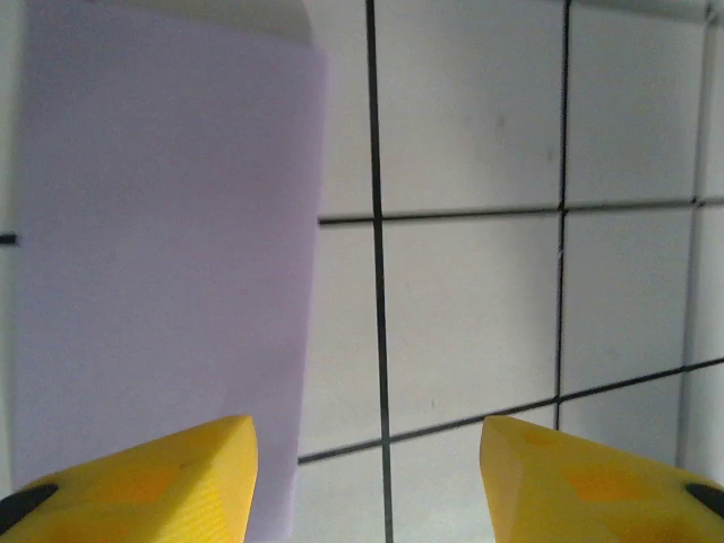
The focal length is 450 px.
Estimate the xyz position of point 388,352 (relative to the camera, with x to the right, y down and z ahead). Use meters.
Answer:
(0.013, 0.035, 0.198)

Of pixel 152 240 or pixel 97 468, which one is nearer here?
pixel 97 468

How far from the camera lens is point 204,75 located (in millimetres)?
159

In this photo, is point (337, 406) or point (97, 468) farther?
point (337, 406)

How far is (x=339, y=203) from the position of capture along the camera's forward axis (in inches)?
7.16

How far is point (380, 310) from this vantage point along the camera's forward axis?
7.65 inches

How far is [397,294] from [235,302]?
0.069 meters

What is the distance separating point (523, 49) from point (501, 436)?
0.612ft

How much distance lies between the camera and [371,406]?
199 mm

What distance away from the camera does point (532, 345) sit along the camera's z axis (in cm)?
22.6

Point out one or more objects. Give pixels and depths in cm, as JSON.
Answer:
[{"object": "paper", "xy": [170, 226], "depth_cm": 16.1}]

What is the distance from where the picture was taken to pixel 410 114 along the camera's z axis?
0.616ft

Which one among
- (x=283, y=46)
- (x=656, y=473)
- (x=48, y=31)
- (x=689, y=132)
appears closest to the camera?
(x=656, y=473)

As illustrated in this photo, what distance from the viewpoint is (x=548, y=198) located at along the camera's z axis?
0.218 meters

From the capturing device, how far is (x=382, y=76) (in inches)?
7.15

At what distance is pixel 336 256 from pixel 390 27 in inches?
3.75

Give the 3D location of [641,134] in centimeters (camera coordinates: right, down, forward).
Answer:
(15.0, -7.4, 23.5)

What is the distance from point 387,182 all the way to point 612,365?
169mm
